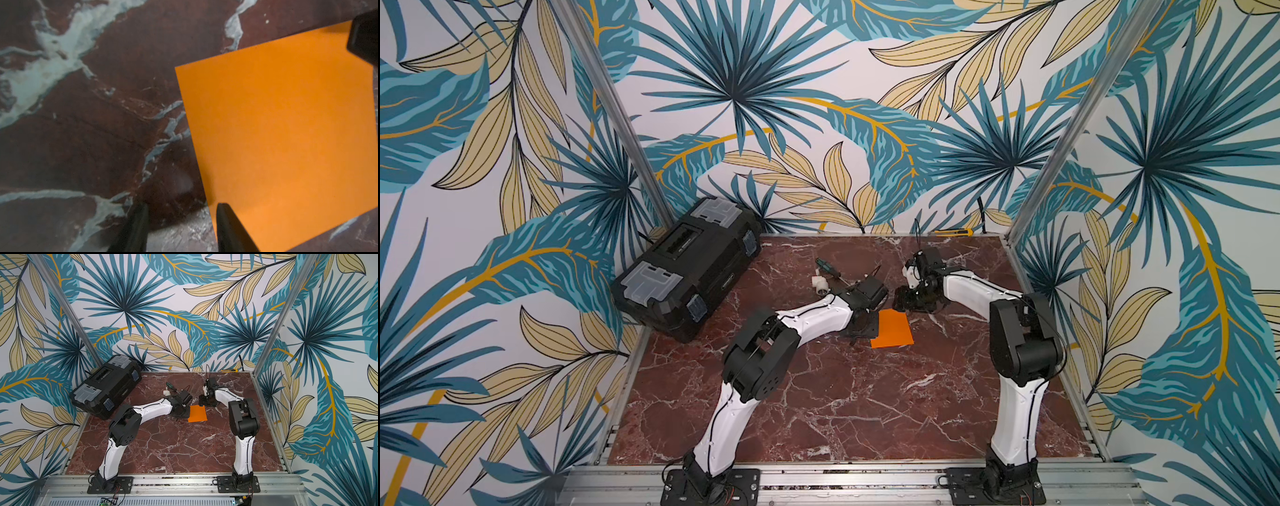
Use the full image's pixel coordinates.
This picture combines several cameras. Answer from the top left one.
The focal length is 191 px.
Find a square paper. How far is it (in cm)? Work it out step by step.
Location: (277, 134)
Edges: (267, 42), (315, 237)
Span in pixels = sqrt((315 - 267)**2 + (237 - 42)**2) = 201 px
Physical span ~ 12.0 cm
Depth = focal length * physical span / span in pixels = 191 * 12.0 / 201 = 11.4 cm
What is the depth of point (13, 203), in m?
0.086
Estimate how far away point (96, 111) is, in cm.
8.9
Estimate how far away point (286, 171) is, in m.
0.113
